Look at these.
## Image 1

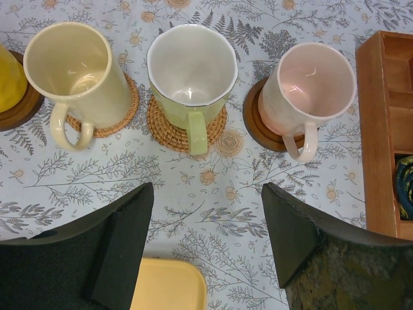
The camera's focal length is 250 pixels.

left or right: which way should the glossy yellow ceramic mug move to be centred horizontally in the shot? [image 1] Right
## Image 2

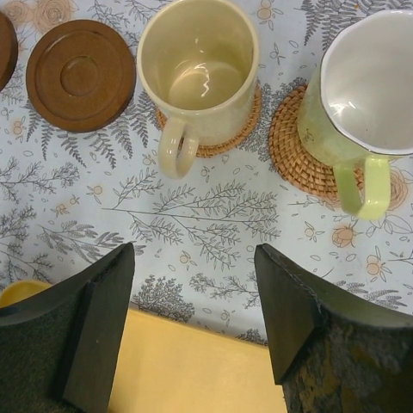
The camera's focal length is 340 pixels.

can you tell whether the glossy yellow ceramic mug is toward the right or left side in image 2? Right
